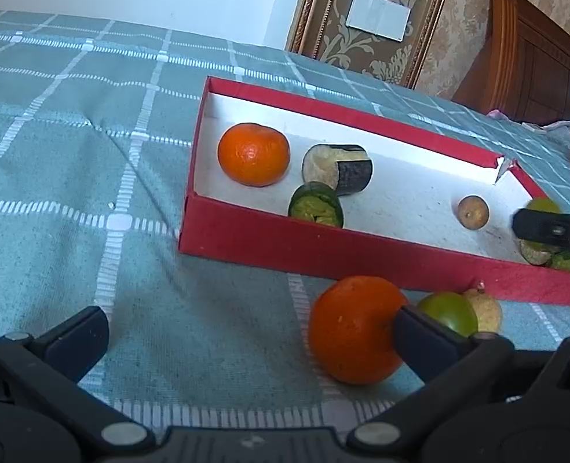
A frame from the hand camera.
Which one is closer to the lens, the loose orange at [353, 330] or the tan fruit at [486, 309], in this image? The loose orange is in front.
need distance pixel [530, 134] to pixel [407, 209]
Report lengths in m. About 0.69 m.
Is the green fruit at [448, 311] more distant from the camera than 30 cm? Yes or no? no
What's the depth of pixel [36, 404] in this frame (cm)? Estimated at 7 cm.
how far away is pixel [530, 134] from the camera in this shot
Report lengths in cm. Estimated at 81 cm.
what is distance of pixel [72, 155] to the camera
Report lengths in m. Somewhere near 0.24 m.
